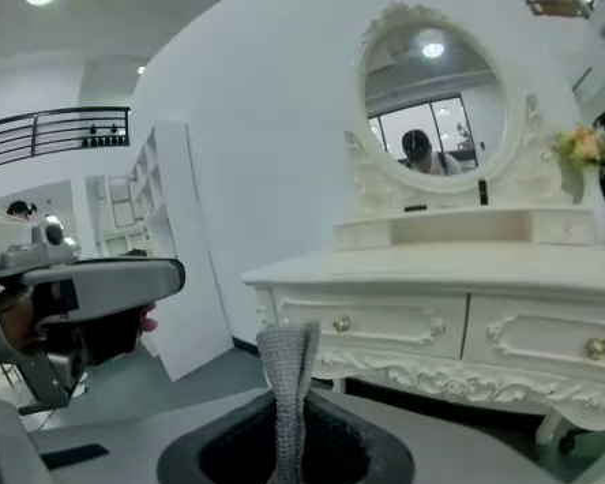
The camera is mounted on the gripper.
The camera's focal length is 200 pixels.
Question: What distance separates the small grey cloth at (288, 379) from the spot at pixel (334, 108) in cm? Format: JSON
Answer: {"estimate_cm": 89.3}

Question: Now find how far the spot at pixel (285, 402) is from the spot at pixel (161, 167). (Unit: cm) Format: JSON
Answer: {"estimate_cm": 167.0}

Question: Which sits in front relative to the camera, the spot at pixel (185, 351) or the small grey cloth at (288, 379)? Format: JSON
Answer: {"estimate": "small grey cloth at (288, 379)"}

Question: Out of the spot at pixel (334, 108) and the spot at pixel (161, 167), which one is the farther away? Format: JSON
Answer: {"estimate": "spot at pixel (161, 167)"}

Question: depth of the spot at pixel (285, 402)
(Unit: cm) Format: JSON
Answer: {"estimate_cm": 8.1}

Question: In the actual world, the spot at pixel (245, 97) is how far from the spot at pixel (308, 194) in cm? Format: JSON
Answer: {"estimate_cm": 68.9}

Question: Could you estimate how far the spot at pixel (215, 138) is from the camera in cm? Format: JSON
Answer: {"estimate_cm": 122.2}

